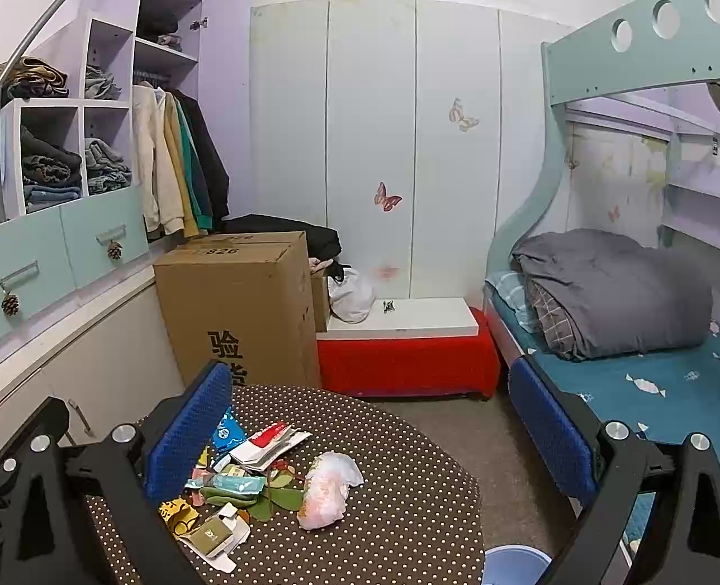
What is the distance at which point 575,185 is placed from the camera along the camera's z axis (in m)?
1.405

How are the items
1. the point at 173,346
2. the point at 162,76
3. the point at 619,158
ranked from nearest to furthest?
the point at 173,346
the point at 162,76
the point at 619,158

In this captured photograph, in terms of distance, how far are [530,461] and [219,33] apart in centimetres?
229.9

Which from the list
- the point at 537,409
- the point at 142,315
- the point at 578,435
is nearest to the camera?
the point at 578,435

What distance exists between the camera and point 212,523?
300 mm

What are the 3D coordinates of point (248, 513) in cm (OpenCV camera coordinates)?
(-14.1, 28.2, 35.3)

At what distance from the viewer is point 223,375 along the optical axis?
108mm

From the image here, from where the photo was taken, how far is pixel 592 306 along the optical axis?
0.978 meters

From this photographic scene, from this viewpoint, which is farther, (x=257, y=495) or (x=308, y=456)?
(x=308, y=456)

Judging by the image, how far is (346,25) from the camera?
121.1cm

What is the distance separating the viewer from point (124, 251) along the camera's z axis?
92.3 centimetres

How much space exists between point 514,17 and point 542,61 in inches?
10.33

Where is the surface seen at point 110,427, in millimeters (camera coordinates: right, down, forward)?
(-694, 395, 722)

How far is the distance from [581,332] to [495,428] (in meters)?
0.599

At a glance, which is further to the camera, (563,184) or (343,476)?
(563,184)

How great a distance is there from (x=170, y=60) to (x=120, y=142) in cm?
52.1

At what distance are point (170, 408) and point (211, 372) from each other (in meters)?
0.021

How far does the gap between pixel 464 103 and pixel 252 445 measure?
1513 mm

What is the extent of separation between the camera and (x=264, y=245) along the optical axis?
1043 mm

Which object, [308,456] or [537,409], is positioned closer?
[537,409]

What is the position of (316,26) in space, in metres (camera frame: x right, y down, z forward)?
(-0.214, -1.203, 1.217)

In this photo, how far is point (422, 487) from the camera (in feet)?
1.290

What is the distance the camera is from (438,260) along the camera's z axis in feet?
5.316
